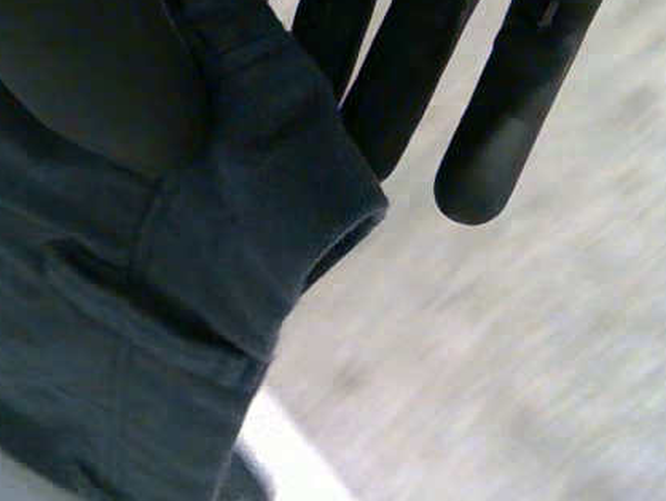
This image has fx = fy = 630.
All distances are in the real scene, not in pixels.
how far apart the spot at (609, 375) and the spot at (529, 238)
Use a full sentence. -> distance from the spot at (609, 375) to the spot at (529, 238) is roughly 11.9 centimetres
Compute the depth of the spot at (609, 375) in camera coordinates. Use a full sentence. -> The spot at (609, 375) lies at roughly 51.0 centimetres from the camera.
distance the spot at (308, 351) and the spot at (276, 479)
Use a full sentence. -> The distance separating the spot at (308, 351) and the spot at (276, 479) is roughly 11.6 centimetres.
What's the depth of the spot at (308, 351) in this frame? Use a full sentence. -> Along the camera's viewing axis, the spot at (308, 351) is 56.9 centimetres out.
what is distance between the spot at (437, 380) and the spot at (434, 409)
Use a full sentence. -> The segment joining the spot at (437, 380) and the spot at (434, 409) has a length of 2.4 centimetres.
